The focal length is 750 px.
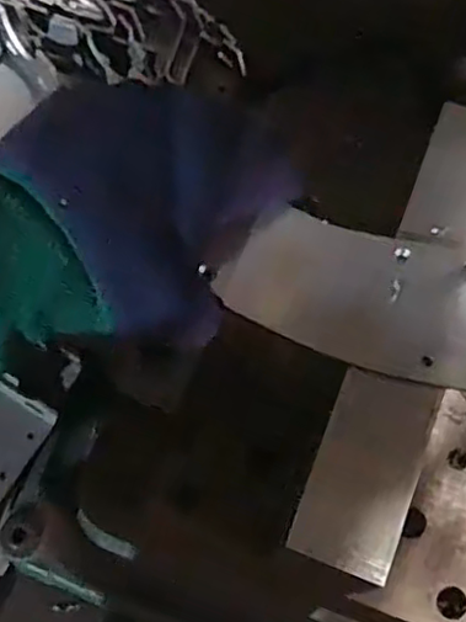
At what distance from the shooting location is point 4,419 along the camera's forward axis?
45.8cm

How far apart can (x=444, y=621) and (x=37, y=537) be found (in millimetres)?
218

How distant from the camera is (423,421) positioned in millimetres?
294

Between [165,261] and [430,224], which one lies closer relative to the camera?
[165,261]

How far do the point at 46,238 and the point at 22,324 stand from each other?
33 mm

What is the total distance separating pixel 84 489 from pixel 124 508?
25 millimetres

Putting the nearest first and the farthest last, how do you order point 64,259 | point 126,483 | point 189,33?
point 64,259, point 126,483, point 189,33

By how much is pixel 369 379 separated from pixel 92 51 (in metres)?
0.252

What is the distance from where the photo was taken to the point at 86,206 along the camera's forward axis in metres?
0.275

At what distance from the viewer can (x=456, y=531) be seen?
369 millimetres

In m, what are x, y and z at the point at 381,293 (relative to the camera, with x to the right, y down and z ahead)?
(0.061, -0.006, 0.312)

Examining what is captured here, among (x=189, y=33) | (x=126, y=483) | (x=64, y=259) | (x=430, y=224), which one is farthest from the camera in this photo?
(x=189, y=33)

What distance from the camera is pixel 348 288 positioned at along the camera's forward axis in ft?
1.024

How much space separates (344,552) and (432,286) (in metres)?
0.115

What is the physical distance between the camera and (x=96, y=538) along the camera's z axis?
408 mm

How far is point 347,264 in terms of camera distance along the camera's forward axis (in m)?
0.316

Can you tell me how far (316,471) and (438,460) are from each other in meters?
0.124

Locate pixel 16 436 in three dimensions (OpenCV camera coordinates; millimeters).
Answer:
(-136, 79, 459)

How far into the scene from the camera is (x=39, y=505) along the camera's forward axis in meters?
0.410

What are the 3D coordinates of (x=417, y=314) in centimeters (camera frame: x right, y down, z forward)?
(7.5, 0.2, 30.9)

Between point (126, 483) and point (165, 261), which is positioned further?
point (126, 483)

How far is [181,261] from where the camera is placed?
0.291 m

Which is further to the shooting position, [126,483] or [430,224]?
[126,483]
